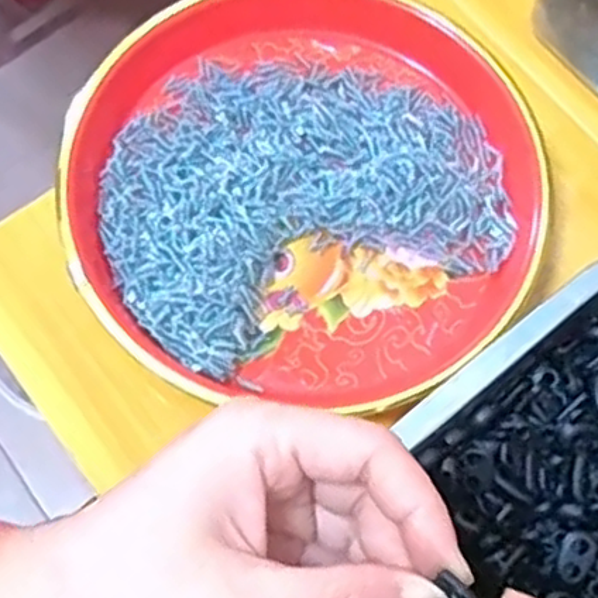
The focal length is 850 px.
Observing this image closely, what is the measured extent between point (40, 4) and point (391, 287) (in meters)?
0.869

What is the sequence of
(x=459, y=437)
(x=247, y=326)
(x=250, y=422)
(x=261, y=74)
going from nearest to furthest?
(x=250, y=422) → (x=459, y=437) → (x=247, y=326) → (x=261, y=74)

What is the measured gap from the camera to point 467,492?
34.0cm

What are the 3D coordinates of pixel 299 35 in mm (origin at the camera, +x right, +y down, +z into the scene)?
(0, -139, 453)

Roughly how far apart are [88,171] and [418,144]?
0.162 meters

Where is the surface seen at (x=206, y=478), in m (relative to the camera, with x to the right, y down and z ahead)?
(-0.024, 0.047, 0.221)

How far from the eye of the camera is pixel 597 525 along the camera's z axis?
340 millimetres

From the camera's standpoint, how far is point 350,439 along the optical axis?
0.737 feet

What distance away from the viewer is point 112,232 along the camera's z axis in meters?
0.399

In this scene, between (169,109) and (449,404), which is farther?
(169,109)

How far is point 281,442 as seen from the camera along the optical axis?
22.3 cm

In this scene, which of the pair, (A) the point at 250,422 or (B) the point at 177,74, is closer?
(A) the point at 250,422

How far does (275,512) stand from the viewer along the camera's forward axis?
9.44 inches

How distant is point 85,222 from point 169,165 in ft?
0.159

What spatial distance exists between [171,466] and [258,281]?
0.177 m

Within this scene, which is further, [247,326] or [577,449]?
[247,326]

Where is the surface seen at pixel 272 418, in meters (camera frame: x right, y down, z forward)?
(-0.007, 0.032, 0.226)

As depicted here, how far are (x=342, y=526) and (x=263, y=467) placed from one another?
1.70 inches

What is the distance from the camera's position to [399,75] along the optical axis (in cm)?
44.6

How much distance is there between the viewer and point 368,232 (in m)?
0.407

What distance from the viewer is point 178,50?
0.435 meters

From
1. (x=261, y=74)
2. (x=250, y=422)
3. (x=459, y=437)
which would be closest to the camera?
(x=250, y=422)

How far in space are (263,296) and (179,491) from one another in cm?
18.3
